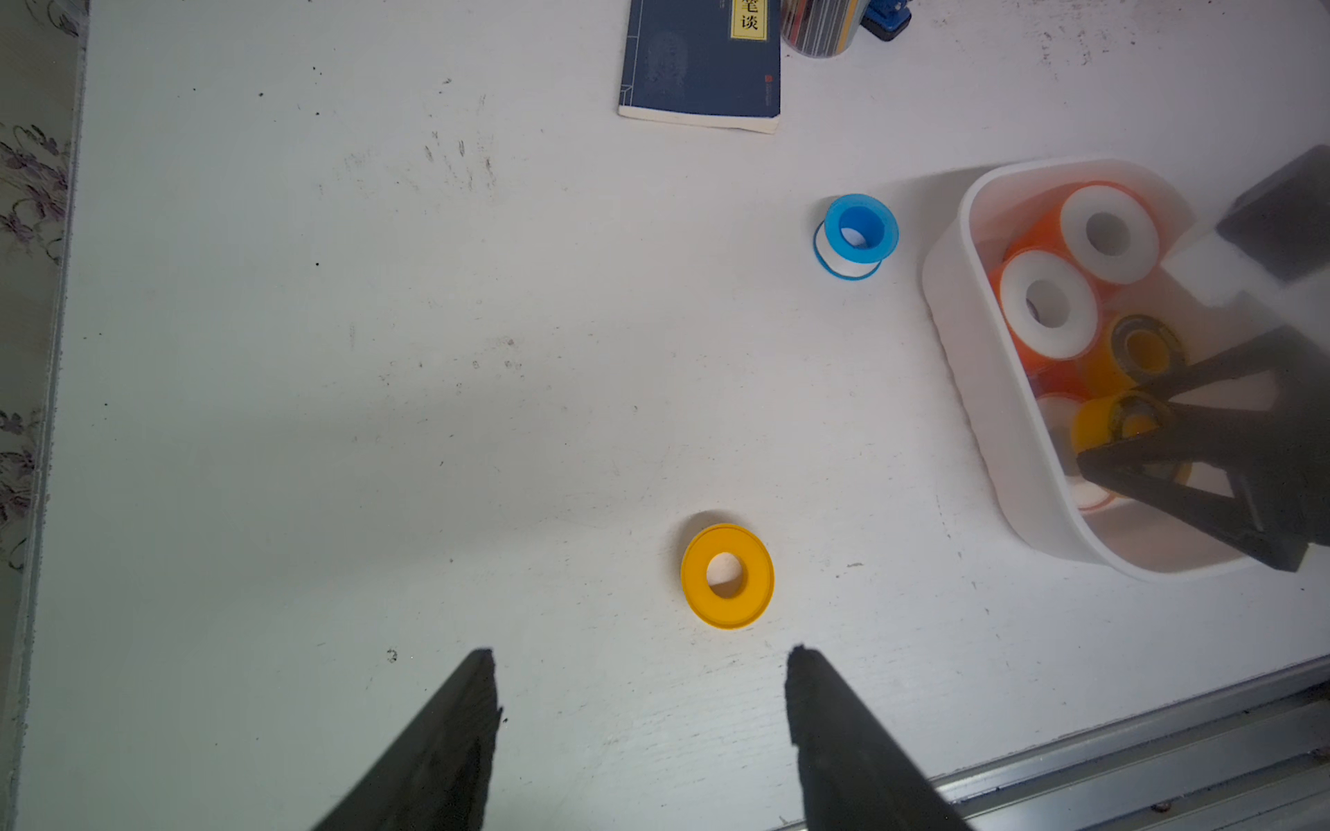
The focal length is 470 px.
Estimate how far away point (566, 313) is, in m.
0.333
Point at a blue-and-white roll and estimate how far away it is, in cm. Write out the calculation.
Pixel: (856, 237)
Endpoints: (827, 213), (882, 260)
Size in pixels = sqrt((882 - 827)^2 + (260 - 213)^2) = 72 px
True size: about 5.0 cm
Distance from the camera = focal length * true size / size in pixels = 470 * 5.0 / 72 = 32.6 cm
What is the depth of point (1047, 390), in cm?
31.9
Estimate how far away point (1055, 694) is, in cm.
28.6
